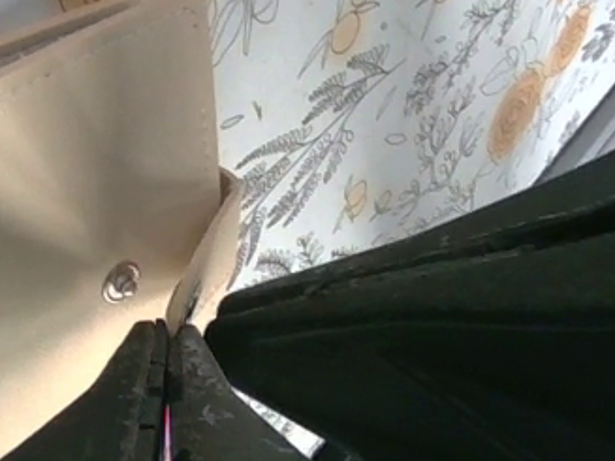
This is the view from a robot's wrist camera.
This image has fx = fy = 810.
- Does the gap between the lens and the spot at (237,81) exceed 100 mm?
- yep
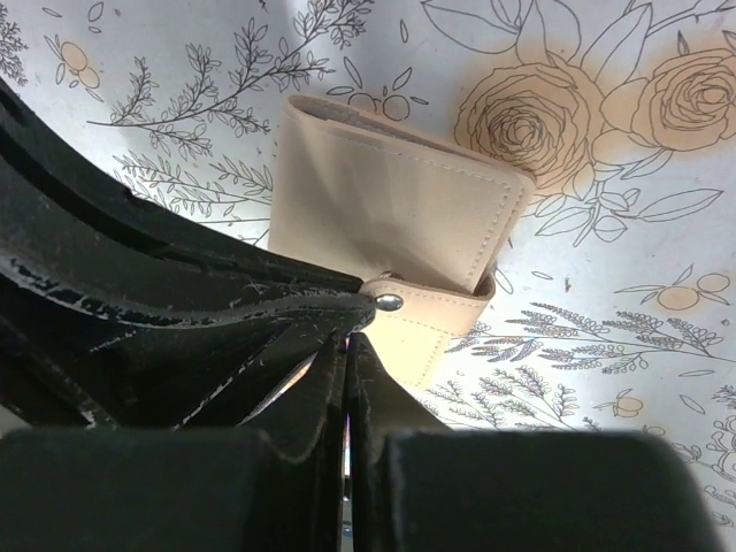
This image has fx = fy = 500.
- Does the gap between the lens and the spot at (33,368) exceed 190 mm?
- nope
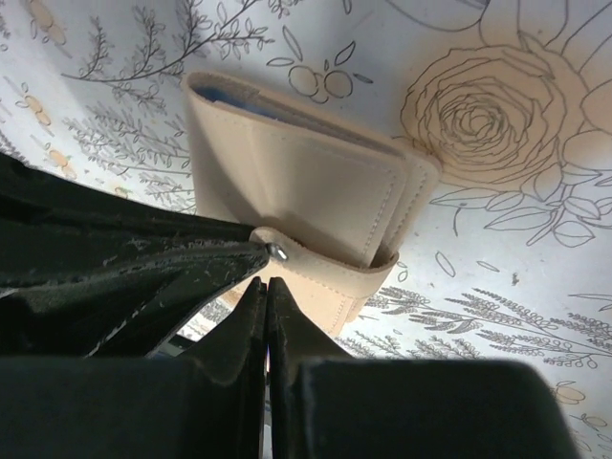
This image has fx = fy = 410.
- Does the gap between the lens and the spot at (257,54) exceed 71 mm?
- yep
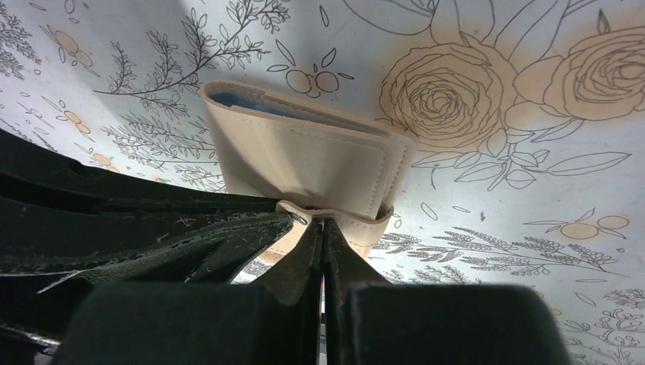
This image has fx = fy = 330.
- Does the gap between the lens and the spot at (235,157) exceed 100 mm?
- yep
